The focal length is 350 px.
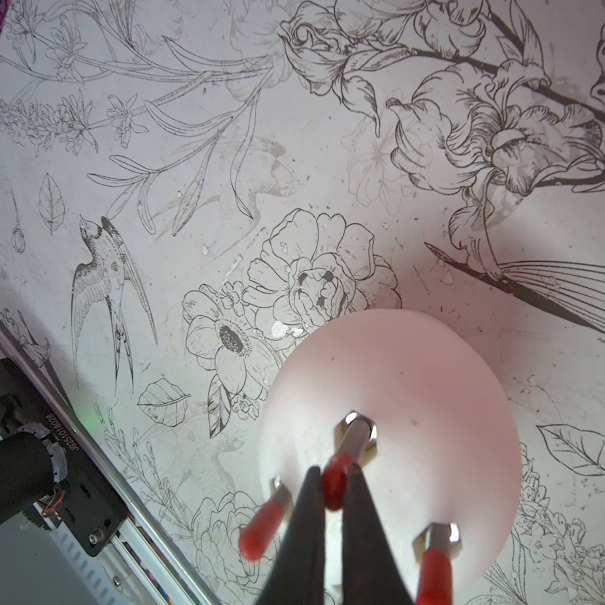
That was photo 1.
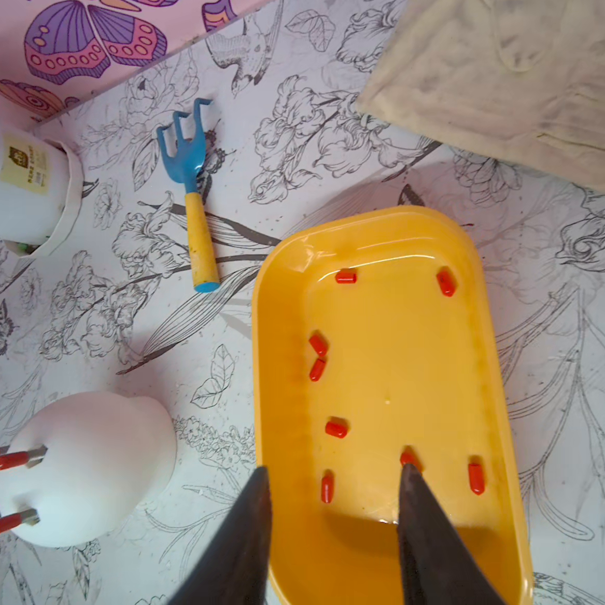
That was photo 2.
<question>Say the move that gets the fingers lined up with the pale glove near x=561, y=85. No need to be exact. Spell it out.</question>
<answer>Seventeen centimetres to the right / ten centimetres up.</answer>
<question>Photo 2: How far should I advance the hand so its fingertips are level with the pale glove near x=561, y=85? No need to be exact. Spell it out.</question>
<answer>Twenty-four centimetres.</answer>
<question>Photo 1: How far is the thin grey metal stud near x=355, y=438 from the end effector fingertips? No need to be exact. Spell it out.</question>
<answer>Two centimetres.</answer>
